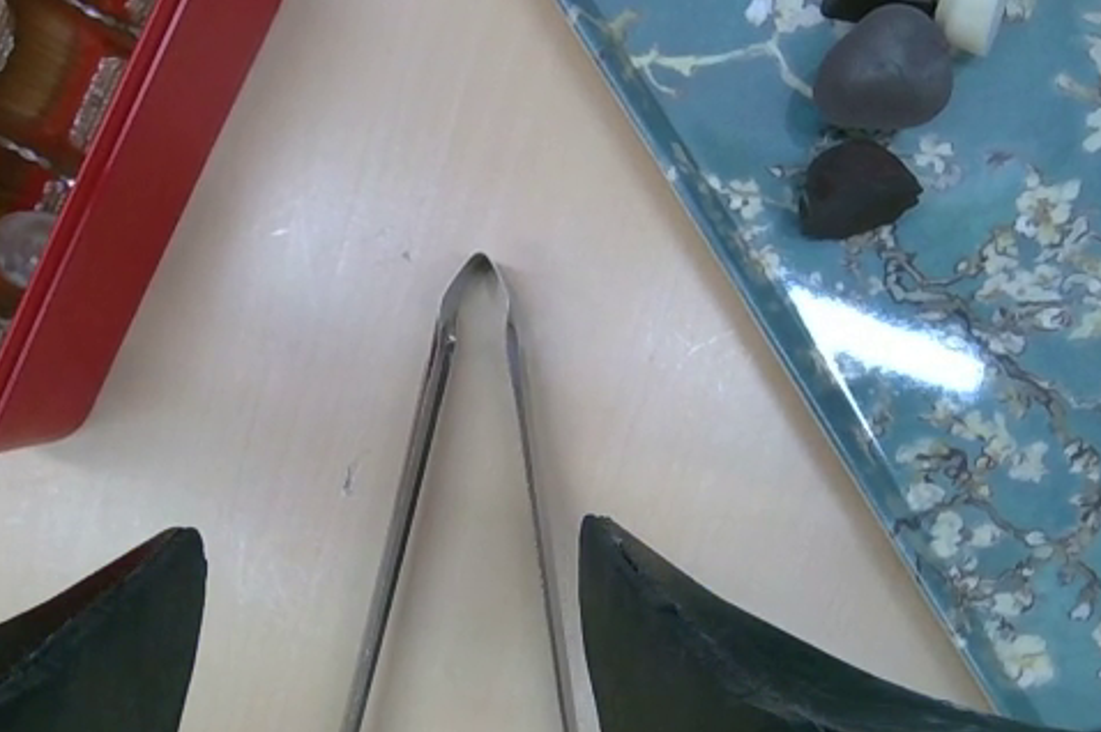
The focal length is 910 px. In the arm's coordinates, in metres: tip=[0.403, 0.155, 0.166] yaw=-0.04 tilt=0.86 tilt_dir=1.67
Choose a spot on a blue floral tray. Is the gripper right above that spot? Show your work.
Blue floral tray: at (966, 348)
Spot straight below the gripper: (476, 473)
Offset right in the picture ≈ 0.139 m
Offset up in the picture ≈ 0.036 m
Picture right, in the arm's axes = (cos(yaw), sin(yaw)) = (cos(-0.04), sin(-0.04)) = (0.999, -0.040)
Picture up, in the arm's axes = (-sin(yaw), cos(yaw)) = (0.040, 0.999)
Move = offset right × picture right + offset up × picture up = 0.139 × (0.999, -0.040) + 0.036 × (0.040, 0.999) = (0.140, 0.030) m
Target = tip + move = (0.403, 0.155) + (0.140, 0.030) = (0.543, 0.185) m
Length of the move = √(0.140² + 0.030²) = 0.143 m
Lined up (within 0.02 m)? 0.143 ≥ 0.02, so no
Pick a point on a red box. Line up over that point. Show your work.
Red box: at (215, 10)
Spot straight below the gripper: (476, 473)
Offset right in the picture ≈ -0.065 m
Offset up in the picture ≈ 0.128 m
Picture right, in the arm's axes = (cos(yaw), sin(yaw)) = (cos(-0.04), sin(-0.04)) = (0.999, -0.040)
Picture up, in the arm's axes = (-sin(yaw), cos(yaw)) = (0.040, 0.999)
Move = offset right × picture right + offset up × picture up = -0.065 × (0.999, -0.040) + 0.128 × (0.040, 0.999) = (-0.060, 0.130) m
Target = tip + move = (0.403, 0.155) + (-0.060, 0.130) = (0.343, 0.285) m
Length of the move = √((-0.060)² + 0.130²) = 0.143 m
Lined up to begin with (within 0.02 m)? 0.143 ≥ 0.02, so no
